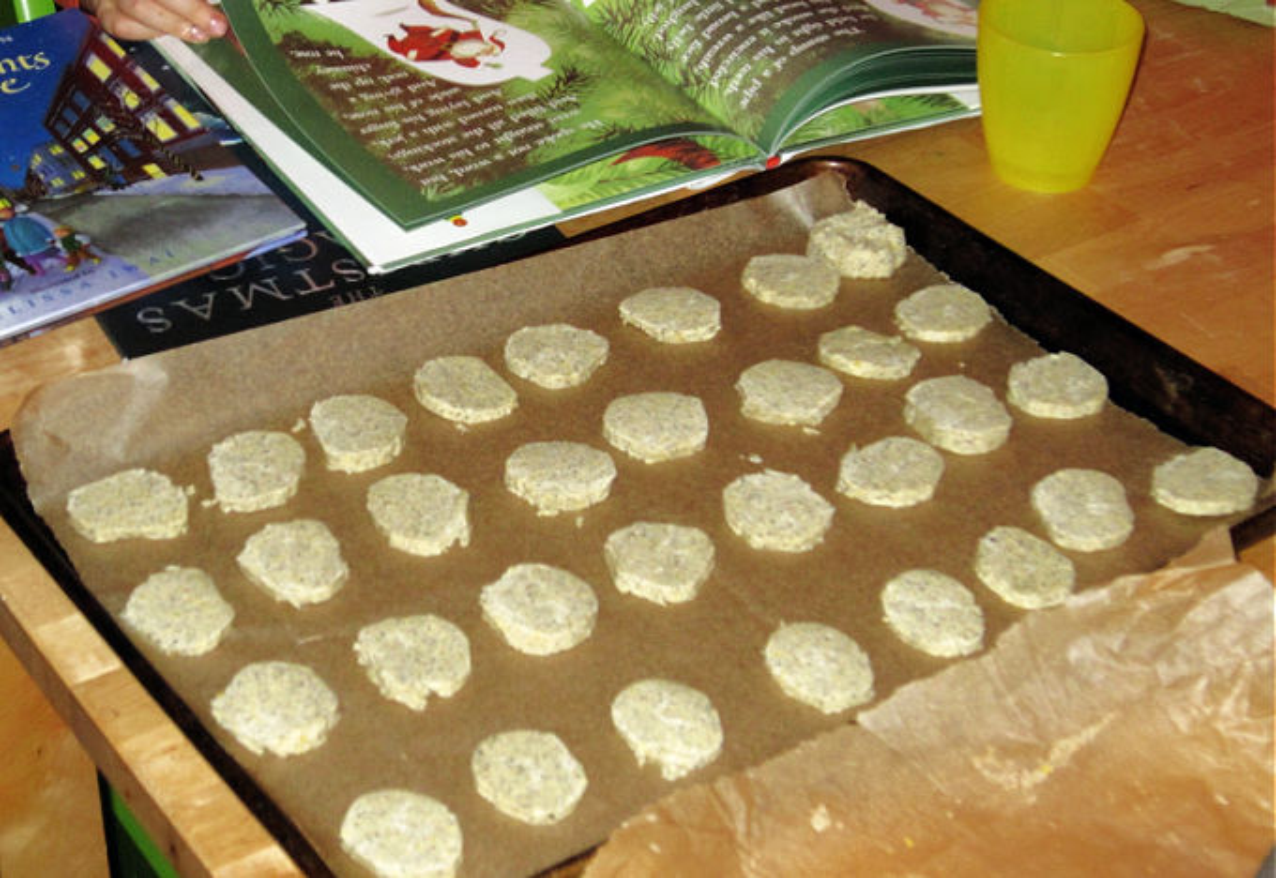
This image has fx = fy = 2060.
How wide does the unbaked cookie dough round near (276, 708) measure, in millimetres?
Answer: 48 mm
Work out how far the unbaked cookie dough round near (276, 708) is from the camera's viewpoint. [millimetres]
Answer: 790 mm
